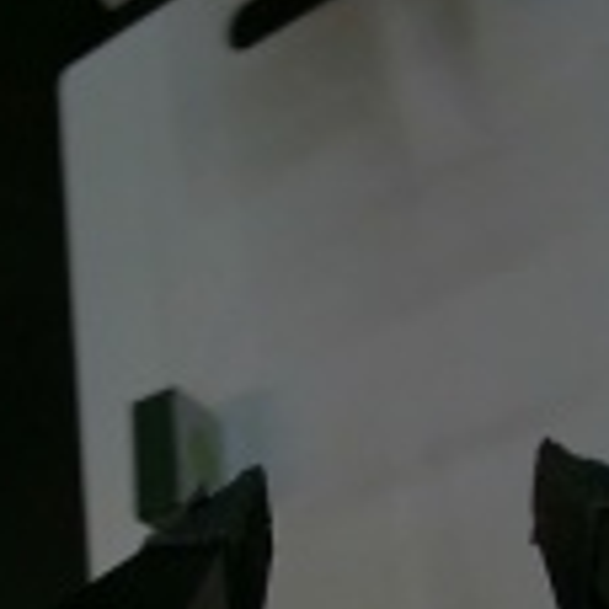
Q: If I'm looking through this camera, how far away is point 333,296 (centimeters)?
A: ~33.3 centimeters.
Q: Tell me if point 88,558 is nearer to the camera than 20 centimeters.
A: Nope.
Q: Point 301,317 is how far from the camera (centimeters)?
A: ~33.6 centimeters.
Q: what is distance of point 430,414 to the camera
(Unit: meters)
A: ~0.301 meters.
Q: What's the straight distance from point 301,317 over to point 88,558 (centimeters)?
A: ~11.6 centimeters.
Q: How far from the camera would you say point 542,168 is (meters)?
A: ~0.312 meters.
